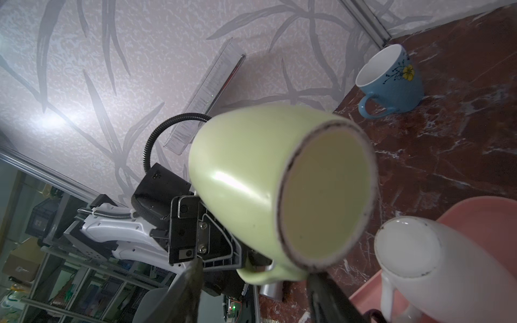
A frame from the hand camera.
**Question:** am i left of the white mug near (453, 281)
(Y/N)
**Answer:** Y

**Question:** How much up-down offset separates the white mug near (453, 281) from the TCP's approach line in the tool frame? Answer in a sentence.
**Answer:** In the gripper frame, the white mug near (453, 281)'s up/down displacement from the approach line is 4.9 cm down.

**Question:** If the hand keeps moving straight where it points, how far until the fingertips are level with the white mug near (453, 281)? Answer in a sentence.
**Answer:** Along where the gripper points, the separation between its tips and the white mug near (453, 281) is 2.2 cm.

